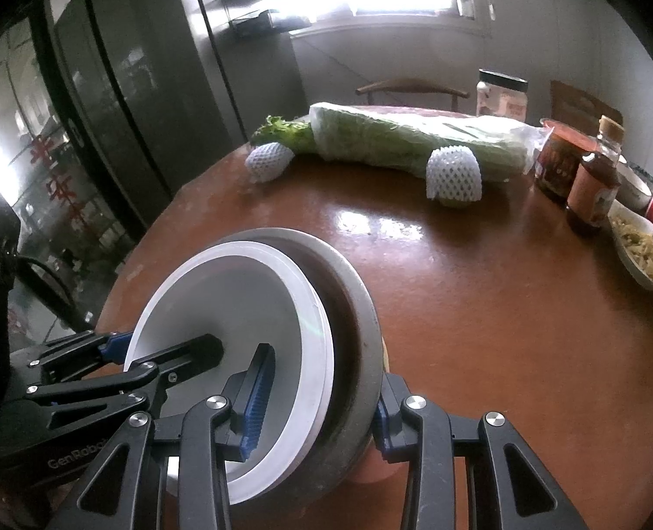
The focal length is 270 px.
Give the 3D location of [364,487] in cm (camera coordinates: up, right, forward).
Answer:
(-13.4, 2.5, 12.1)

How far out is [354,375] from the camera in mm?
85

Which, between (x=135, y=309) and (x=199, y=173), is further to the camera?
(x=199, y=173)

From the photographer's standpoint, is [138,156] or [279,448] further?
[138,156]

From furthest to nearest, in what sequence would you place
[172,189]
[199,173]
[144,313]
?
1. [172,189]
2. [199,173]
3. [144,313]

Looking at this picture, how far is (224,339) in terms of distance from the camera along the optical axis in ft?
0.449

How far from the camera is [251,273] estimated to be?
0.118 metres

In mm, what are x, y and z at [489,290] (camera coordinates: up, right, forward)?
(-20, 141, 201)

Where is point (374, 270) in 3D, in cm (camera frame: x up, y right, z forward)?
(-0.5, 4.2, 23.3)

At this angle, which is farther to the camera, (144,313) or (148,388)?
(144,313)

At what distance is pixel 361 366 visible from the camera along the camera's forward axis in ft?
0.284

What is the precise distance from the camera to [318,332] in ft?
0.265

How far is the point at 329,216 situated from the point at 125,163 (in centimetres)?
128.1

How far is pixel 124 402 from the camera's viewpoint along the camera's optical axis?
6.5 centimetres

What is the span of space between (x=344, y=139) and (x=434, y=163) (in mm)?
129

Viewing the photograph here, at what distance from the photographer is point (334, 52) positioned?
0.969m

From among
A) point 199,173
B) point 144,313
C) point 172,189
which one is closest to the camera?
point 144,313

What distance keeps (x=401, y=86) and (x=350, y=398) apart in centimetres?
124.8

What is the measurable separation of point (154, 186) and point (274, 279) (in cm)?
130.5

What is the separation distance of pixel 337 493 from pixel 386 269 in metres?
0.180

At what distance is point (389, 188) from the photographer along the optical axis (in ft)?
1.038

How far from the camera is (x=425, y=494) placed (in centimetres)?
4.2

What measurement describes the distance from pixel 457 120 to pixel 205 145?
0.820m
